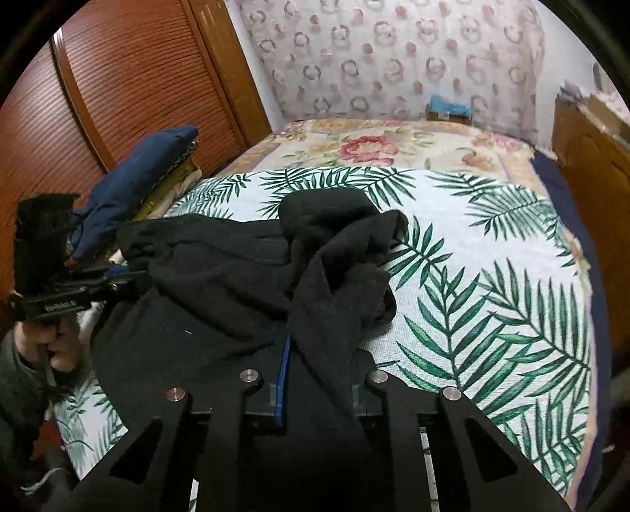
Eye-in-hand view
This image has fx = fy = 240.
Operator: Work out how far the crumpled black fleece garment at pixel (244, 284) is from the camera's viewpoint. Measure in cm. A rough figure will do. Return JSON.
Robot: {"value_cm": 16}
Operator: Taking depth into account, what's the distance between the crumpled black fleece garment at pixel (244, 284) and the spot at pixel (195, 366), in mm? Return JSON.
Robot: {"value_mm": 62}
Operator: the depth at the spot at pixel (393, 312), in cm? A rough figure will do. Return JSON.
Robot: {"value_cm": 14}
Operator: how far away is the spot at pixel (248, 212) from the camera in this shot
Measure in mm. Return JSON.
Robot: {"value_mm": 261}
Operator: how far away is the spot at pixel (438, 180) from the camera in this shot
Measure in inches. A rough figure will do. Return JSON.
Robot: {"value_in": 9}
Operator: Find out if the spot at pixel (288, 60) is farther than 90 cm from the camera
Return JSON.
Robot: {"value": true}
